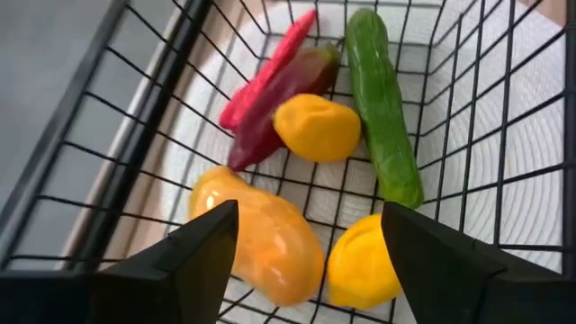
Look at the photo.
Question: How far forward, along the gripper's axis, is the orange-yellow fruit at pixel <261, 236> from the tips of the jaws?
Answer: 6.1 cm

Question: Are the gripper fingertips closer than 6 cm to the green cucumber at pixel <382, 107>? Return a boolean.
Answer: False

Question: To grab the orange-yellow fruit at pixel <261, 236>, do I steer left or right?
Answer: Left

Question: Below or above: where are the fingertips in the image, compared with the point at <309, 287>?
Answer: Above

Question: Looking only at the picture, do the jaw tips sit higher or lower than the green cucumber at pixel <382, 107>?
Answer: Lower

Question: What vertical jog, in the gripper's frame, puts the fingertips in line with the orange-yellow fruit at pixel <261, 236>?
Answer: Down 5.0 cm

